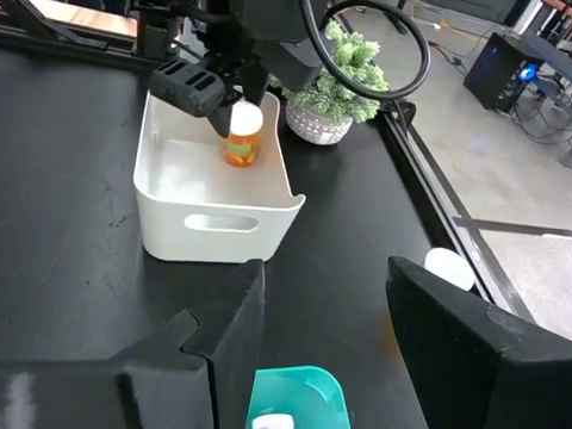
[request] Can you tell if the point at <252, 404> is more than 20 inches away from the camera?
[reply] No.
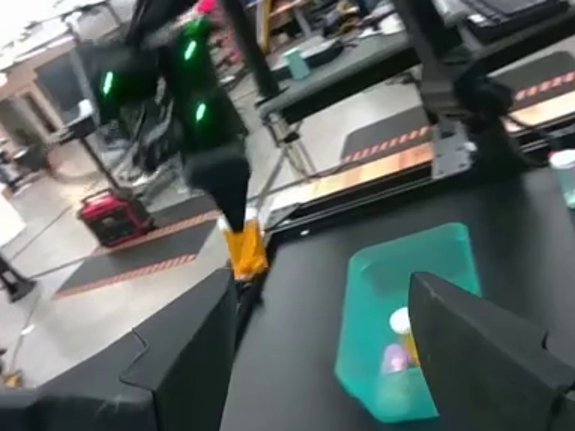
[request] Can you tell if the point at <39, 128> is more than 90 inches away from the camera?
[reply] Yes.
